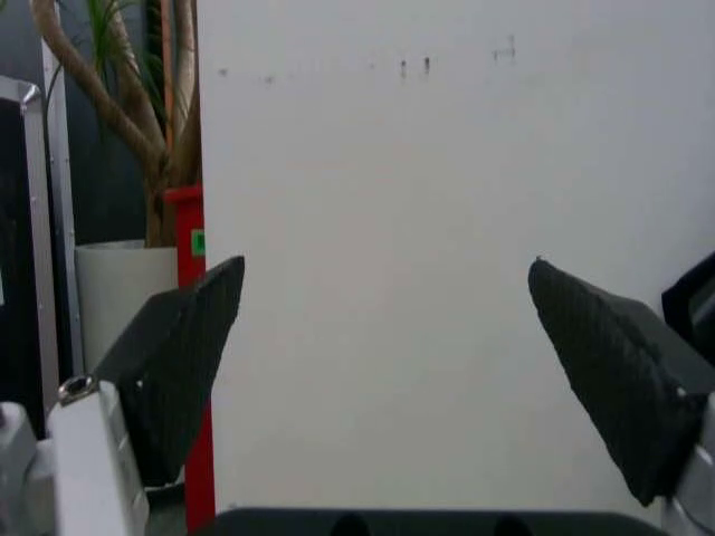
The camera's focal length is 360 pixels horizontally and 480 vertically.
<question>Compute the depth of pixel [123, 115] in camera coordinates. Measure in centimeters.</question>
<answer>86.5</answer>
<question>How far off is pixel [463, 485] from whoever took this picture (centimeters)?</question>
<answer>47.9</answer>
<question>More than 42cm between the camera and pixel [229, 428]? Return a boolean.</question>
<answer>True</answer>
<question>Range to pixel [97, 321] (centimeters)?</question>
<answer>75.2</answer>
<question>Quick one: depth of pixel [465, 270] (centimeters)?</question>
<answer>46.2</answer>
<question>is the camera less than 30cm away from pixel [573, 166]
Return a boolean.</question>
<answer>False</answer>
